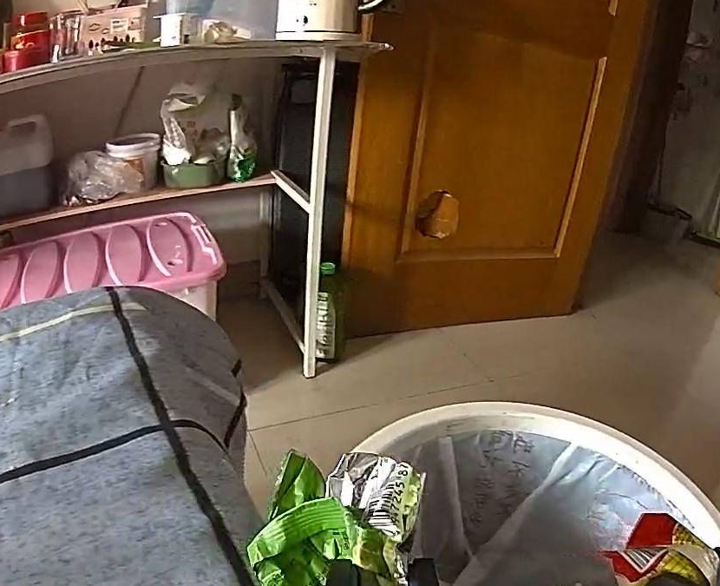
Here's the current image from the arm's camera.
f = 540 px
Input: From this vantage point, how far off is the wooden door @ (506, 72)? Round it.
Output: 117 centimeters
Input: What distance is the pink-lidded box @ (98, 259) from the camera at? Round it.
Output: 96 centimeters
Input: Answer this for the image: the white shelf rack @ (319, 194) closer to the camera than the spot at (619, 346)? (yes/no)
Output: Yes
Input: Please report the distance between the lens and the spot at (248, 523). Round it.
Output: 23 centimeters
Input: depth of the spot at (173, 335)
Round it.
Output: 42 centimeters
Input: what is distance of the spot at (651, 226) to the camera
Round it.
Output: 272 centimeters
